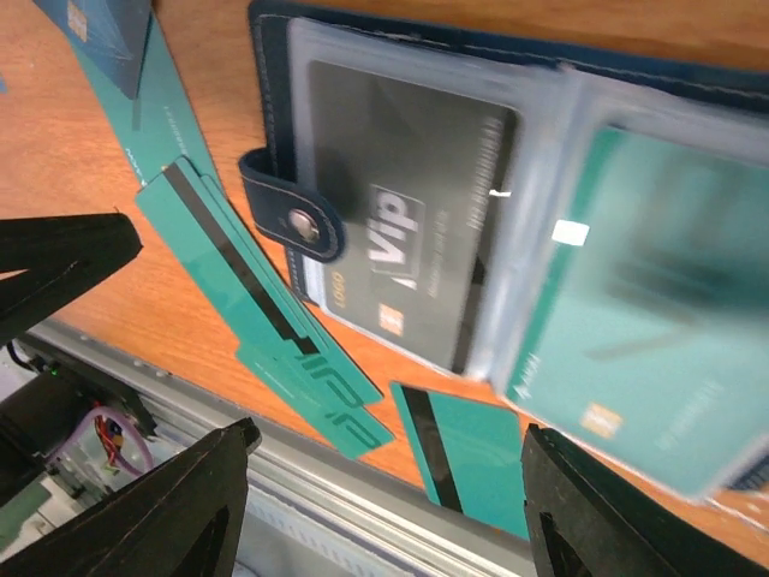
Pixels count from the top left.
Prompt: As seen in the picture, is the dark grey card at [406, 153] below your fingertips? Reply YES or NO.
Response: NO

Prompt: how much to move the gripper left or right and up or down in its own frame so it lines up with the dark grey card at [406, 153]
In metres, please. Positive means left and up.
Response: (-0.005, 0.052)

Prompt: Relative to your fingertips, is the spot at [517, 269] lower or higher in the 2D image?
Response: higher

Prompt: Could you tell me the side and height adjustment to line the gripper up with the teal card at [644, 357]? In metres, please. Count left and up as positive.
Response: (-0.060, 0.010)

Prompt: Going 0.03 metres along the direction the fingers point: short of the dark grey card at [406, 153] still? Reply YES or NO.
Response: YES

